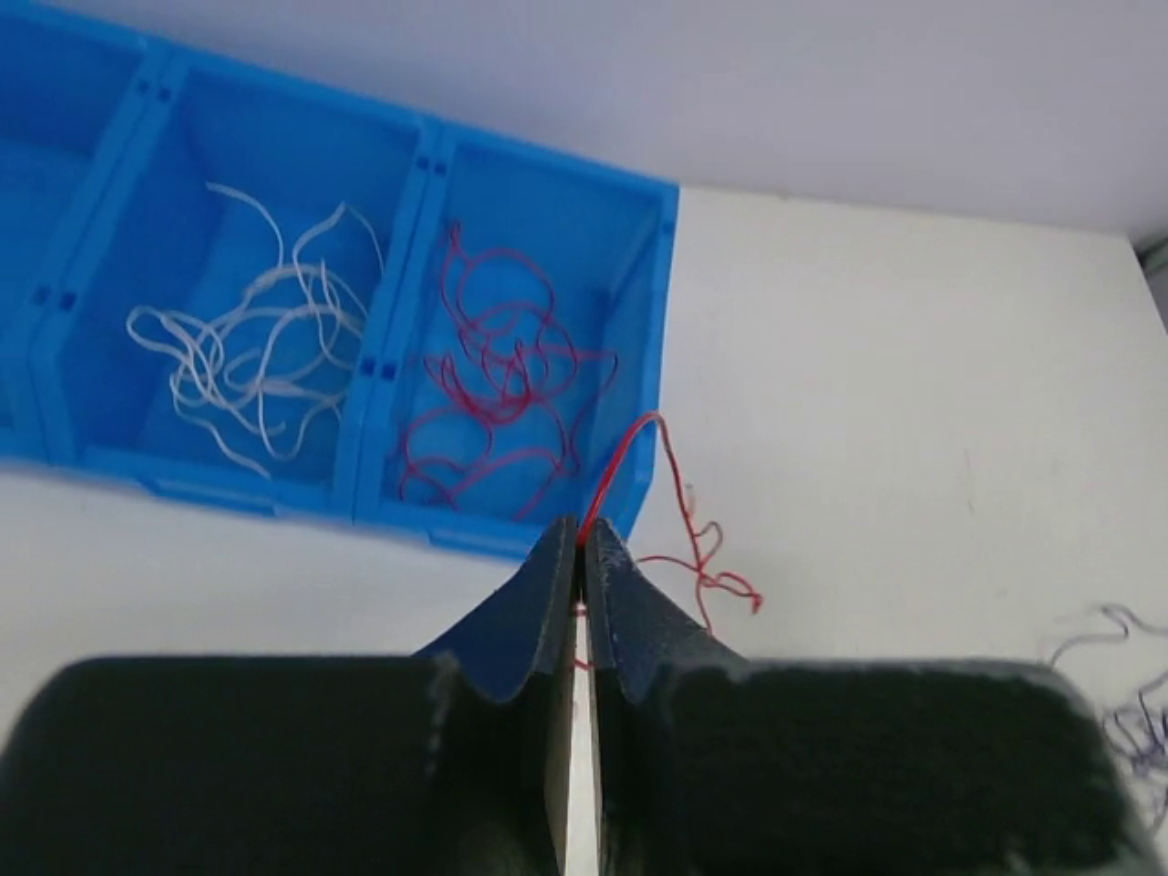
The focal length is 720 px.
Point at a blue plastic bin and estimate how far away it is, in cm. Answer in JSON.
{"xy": [302, 146], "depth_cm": 44.5}
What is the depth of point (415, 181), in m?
0.412
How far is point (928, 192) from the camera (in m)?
0.648
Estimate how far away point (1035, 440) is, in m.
0.609
